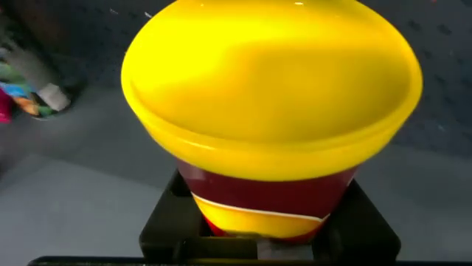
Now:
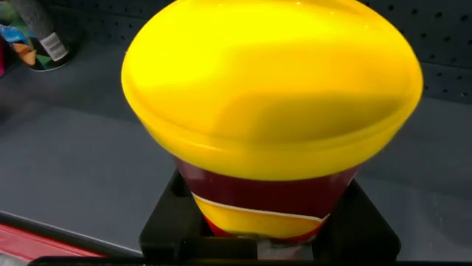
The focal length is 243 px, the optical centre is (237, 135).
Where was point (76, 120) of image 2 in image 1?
[72, 175]
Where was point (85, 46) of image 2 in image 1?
[86, 89]
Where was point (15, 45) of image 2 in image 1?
[18, 98]
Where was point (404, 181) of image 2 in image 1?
[407, 251]
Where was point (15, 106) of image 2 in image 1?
[16, 159]
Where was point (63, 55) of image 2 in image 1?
[65, 106]
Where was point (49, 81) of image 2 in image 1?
[50, 130]
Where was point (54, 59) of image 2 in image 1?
[57, 109]
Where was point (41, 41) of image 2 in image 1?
[43, 93]
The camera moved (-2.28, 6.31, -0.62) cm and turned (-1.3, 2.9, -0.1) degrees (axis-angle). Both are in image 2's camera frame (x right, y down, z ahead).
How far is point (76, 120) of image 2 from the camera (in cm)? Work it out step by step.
Same point in image 1: (72, 175)
Lens distortion: small
Without the rotation = (72, 175) rotated by (1.3, -2.9, 0.1) degrees = (54, 170)
Shift in y = 170 - 120 = 50 px
Pixels from centre = 170 - 135 = 35 px
Depth = (focal length · move down - pixels from centre · move ahead) / shift = (243 · 6.31 - 35 · (-0.62)) / 50 = (1533.33 - (-21.7)) / 50 = 1555.03 / 50 = 31.1 cm
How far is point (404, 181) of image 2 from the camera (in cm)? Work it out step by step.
Same point in image 1: (407, 251)
Lens distortion: small
Without the rotation = (407, 251) rotated by (1.3, -2.9, 0.1) degrees = (388, 241)
Shift in y = 241 - 181 = 60 px
Pixels from centre = 241 - 135 = 106 px
Depth = (focal length · move down - pixels from centre · move ahead) / shift = (243 · 6.31 - 106 · (-0.62)) / 60 = (1533.33 - (-65.72)) / 60 = 1599.05 / 60 = 26.7 cm
